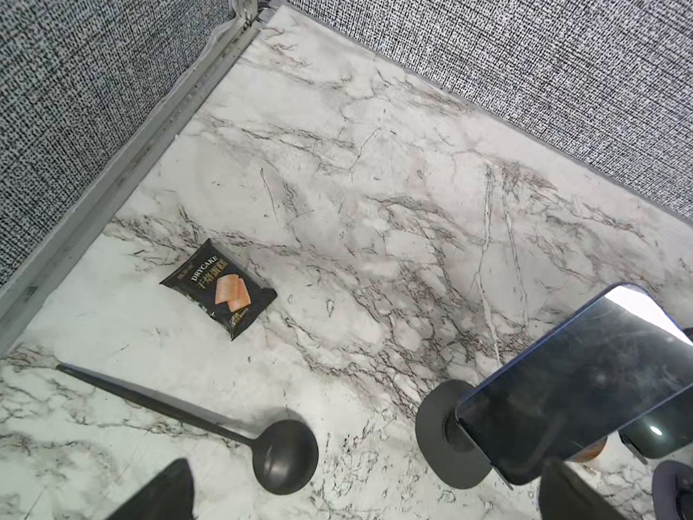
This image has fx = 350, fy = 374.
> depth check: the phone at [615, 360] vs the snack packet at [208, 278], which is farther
The snack packet
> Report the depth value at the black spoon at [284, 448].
Approximately 0.26 m
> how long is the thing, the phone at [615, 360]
Approximately 0.14 m
